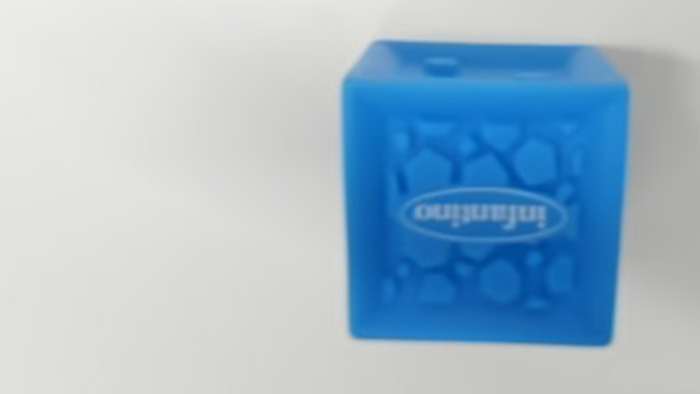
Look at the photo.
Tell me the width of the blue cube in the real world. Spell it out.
fifty-three millimetres
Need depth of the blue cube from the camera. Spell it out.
one hundred seventy-nine millimetres
